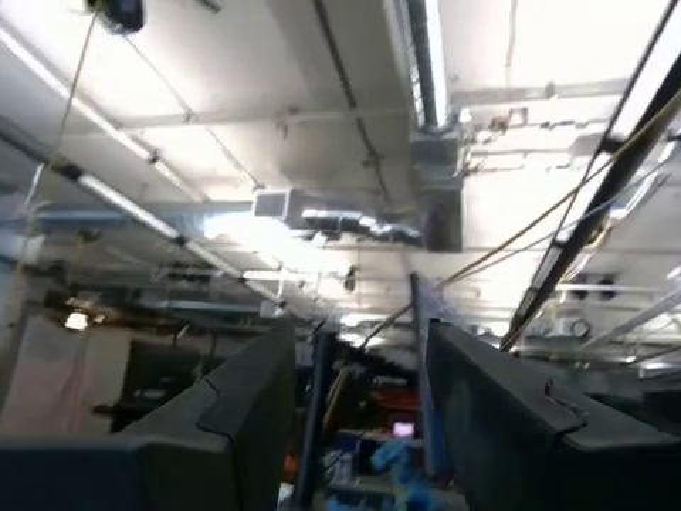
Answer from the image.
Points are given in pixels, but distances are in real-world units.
dist pixel x=241, y=358 to pixel x=319, y=233 - 419 cm
closer: pixel x=309, y=138 or pixel x=493, y=53 - pixel x=493, y=53
nearer of pixel x=319, y=233 and pixel x=432, y=215 - pixel x=432, y=215
pixel x=125, y=83 z-depth - 302 cm
lens-to-pixel x=283, y=420 distance - 8 cm
pixel x=241, y=358 range from camera - 8 cm
